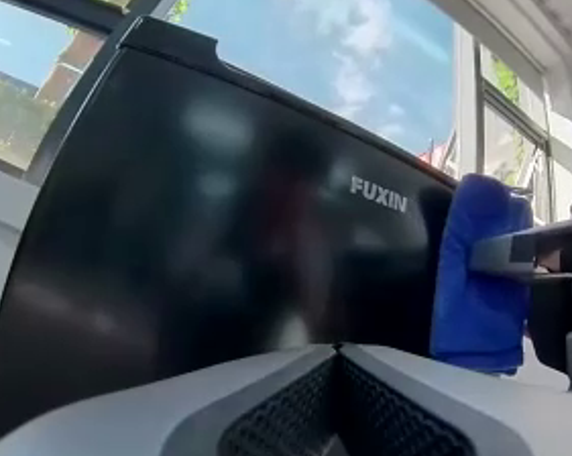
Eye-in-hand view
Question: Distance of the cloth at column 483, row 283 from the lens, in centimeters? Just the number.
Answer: 19.9

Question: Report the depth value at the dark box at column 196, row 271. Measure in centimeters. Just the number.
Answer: 17.6

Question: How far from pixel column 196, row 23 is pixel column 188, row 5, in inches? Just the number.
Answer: 3.9

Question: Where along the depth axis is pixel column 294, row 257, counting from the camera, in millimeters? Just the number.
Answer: 194

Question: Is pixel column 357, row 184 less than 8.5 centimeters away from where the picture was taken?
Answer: no

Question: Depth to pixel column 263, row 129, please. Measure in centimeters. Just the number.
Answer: 19.7

